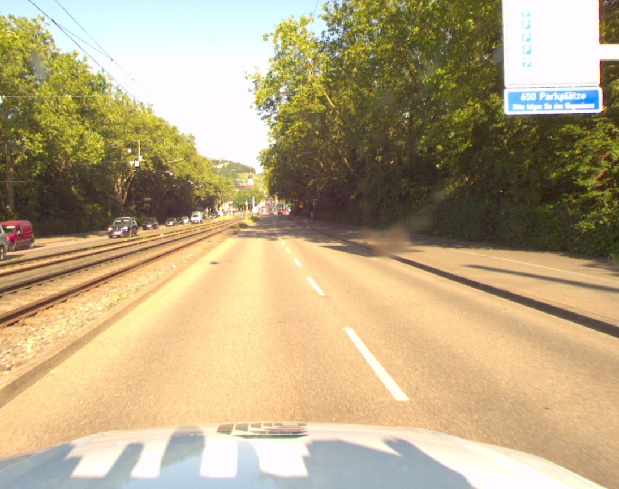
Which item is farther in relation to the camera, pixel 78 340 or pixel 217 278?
pixel 217 278

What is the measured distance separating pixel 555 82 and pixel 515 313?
565 centimetres

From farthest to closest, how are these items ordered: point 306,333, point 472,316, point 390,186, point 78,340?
point 390,186
point 472,316
point 306,333
point 78,340

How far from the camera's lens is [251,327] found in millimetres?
7347

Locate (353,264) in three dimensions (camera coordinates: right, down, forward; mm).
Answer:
(1216, 563, 16549)

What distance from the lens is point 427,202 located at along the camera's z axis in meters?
31.8

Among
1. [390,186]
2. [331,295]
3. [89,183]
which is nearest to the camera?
[331,295]

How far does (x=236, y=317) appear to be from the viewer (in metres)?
8.07

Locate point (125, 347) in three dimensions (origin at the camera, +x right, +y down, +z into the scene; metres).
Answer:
(-2.15, 1.18, 6.24)

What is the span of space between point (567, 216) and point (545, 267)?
11.8 feet

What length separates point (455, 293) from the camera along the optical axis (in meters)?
10.8

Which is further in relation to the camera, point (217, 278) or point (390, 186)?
point (390, 186)

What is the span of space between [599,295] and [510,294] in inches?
54.3

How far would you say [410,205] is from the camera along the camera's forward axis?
35570 mm

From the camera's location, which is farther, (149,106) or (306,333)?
(149,106)

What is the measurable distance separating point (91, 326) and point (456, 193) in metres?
23.9

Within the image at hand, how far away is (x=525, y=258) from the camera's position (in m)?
15.1

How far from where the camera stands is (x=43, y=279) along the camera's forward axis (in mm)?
12098

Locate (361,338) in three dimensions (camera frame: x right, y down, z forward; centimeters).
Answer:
(59, 112, 686)

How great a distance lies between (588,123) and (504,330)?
932 cm

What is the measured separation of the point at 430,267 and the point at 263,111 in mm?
26433

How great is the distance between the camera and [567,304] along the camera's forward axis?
855 cm

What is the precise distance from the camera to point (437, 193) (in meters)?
31.7
